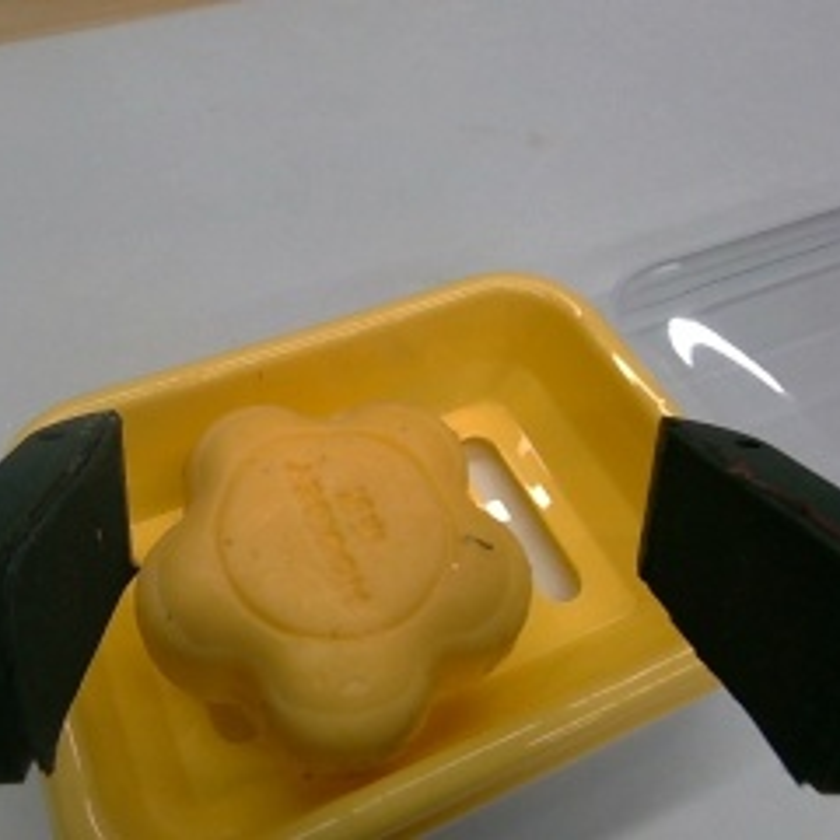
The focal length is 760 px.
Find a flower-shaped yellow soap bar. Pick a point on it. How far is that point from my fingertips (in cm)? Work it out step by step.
Where the fingertips would meet: at (376, 471), depth ≈ 11.4 cm
Flower-shaped yellow soap bar: at (334, 586), depth ≈ 11.6 cm
Ahead = object depth - fingertip depth = 11.6 - 11.4 = 0.2 cm
Right of the fingertips ≈ -0.6 cm
Down from the fingertips ≈ 1.8 cm
Distance = √(ahead² + right² + down²) = √(0.2² + (-0.6)² + 1.8²) = 1.9 cm
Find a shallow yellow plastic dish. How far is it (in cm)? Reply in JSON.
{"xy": [495, 351], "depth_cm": 17.6}
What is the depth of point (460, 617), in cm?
11.6
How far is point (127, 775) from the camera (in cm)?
12.9
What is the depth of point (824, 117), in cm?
26.7
